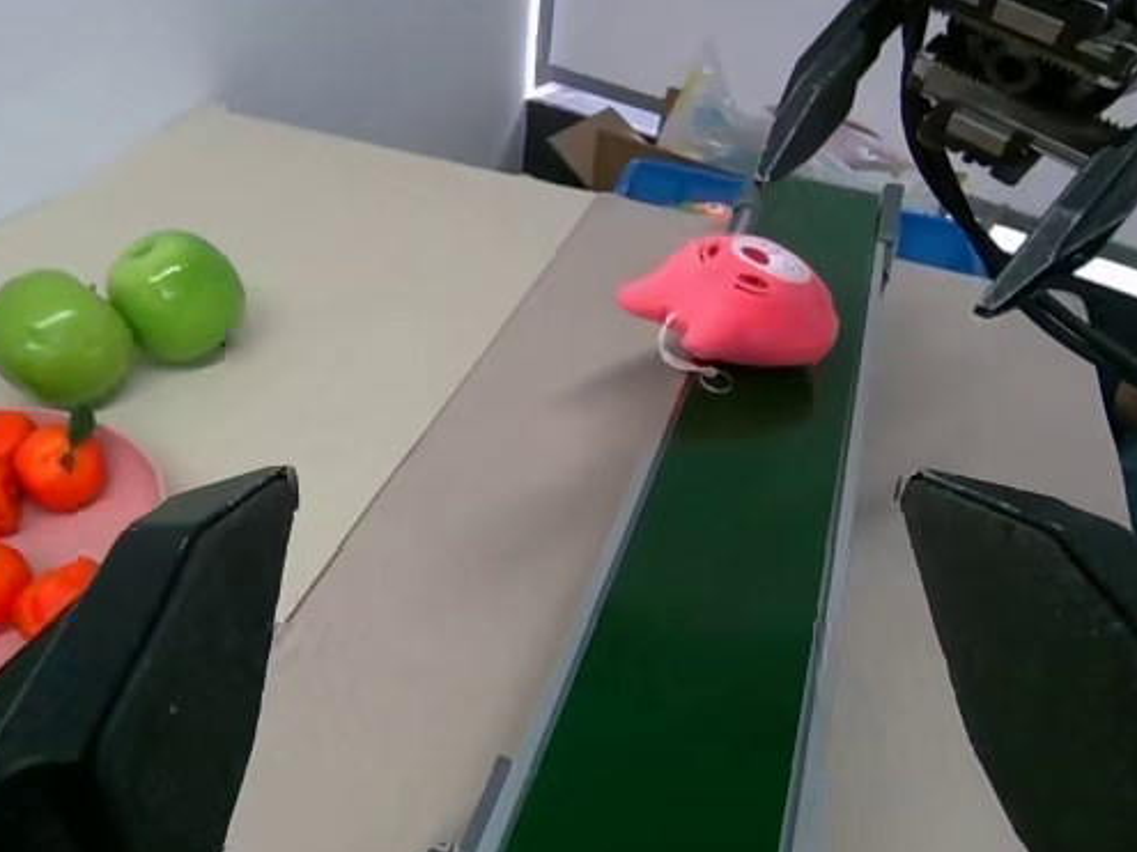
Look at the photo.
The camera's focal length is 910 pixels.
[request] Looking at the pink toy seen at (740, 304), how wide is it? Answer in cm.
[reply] I'd estimate 6.0 cm.
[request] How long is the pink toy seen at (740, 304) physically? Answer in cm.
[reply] I'd say 9.9 cm.
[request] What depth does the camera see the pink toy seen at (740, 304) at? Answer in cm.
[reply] About 40.5 cm from the camera.
